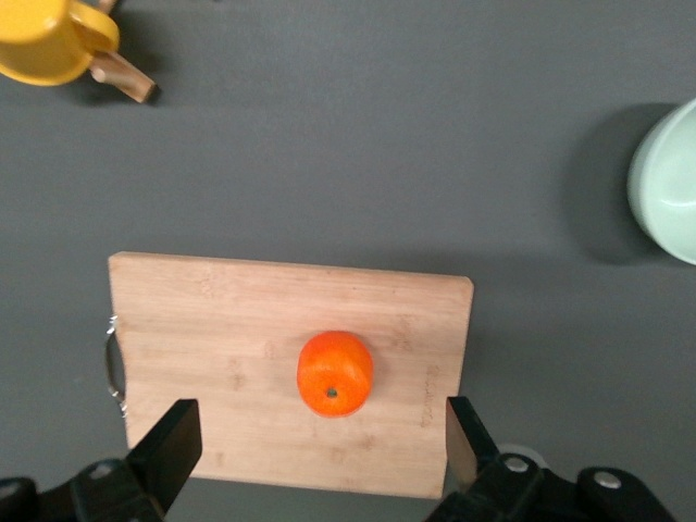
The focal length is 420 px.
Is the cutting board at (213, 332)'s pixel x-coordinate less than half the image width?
Yes

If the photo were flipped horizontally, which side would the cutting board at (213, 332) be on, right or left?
Right

